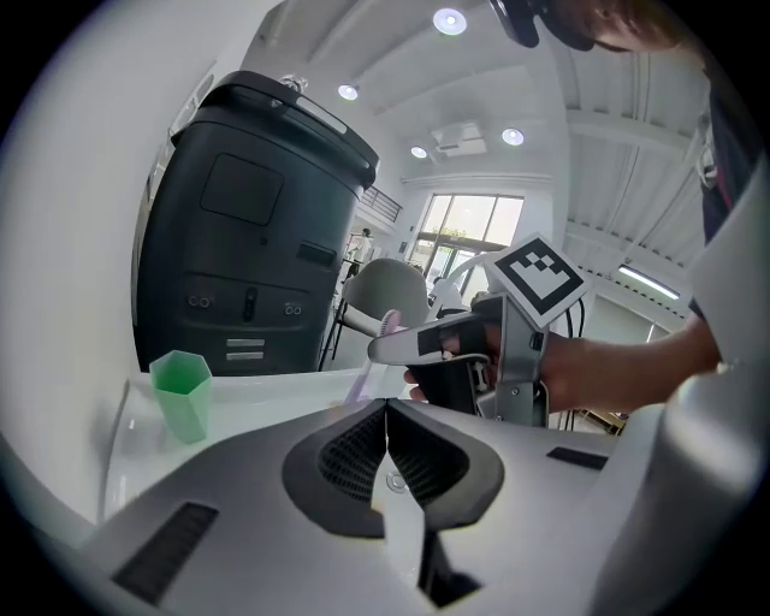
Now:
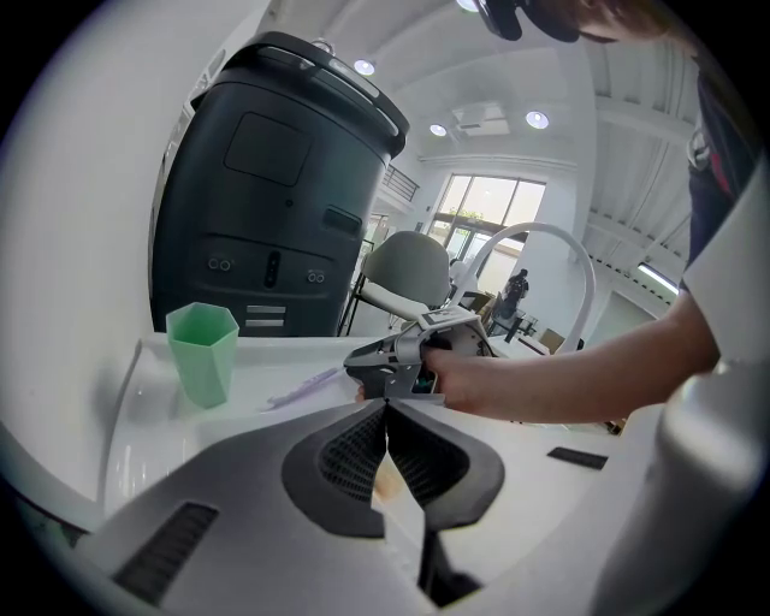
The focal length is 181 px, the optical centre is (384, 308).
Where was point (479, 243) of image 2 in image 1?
[462, 260]
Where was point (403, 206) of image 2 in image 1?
[388, 227]
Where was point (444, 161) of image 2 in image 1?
[425, 182]
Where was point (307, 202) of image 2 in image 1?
[281, 239]
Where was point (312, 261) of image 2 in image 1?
[288, 295]
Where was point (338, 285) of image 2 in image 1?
[315, 316]
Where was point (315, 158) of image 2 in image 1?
[287, 196]
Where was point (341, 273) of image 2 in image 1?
[317, 305]
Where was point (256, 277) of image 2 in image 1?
[235, 312]
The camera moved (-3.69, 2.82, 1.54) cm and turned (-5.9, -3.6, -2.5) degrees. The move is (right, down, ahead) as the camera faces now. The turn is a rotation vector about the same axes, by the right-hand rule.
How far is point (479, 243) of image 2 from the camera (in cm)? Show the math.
Same point in image 1: (462, 260)
Lens distortion: too large to triangulate
Depth ≈ 486.4 cm
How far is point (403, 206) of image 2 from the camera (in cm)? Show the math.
Same point in image 1: (388, 227)
Lens distortion: too large to triangulate
Depth ≈ 615.1 cm
